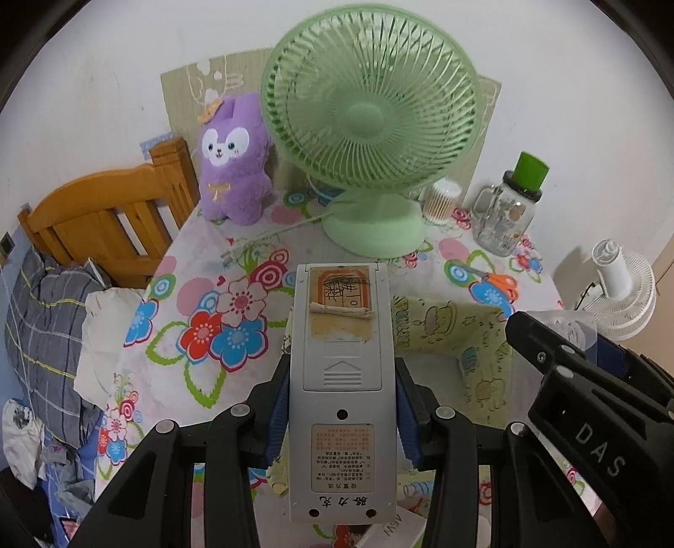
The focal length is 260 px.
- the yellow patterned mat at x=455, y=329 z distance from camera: 23.5cm.
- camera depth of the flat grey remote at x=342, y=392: 9.7cm.
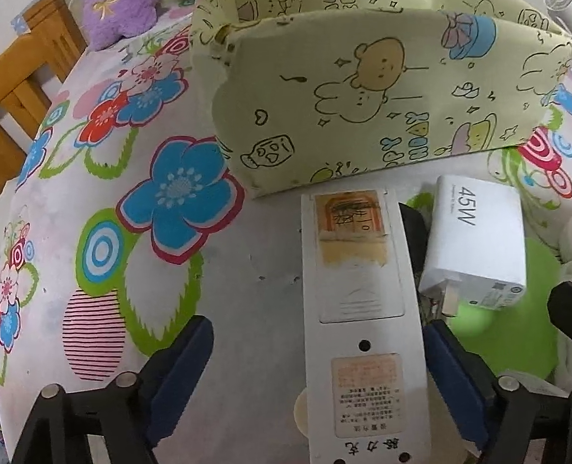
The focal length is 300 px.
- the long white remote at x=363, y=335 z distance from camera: 9.9cm.
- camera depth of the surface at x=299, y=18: 7.3cm.
